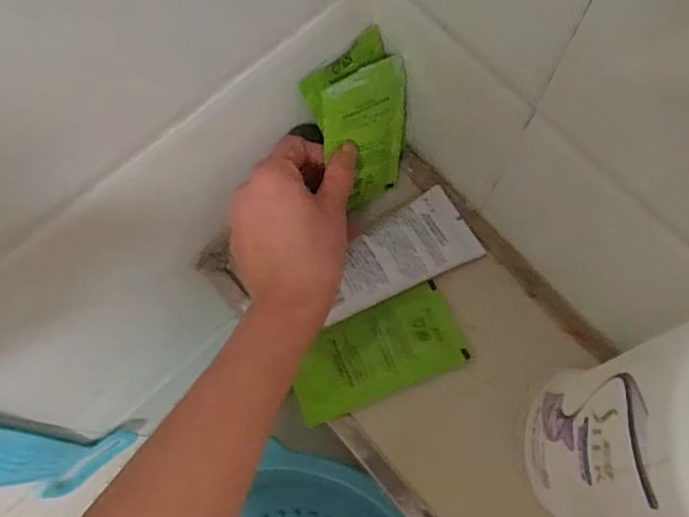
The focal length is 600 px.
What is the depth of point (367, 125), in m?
0.389
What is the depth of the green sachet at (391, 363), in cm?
40.7
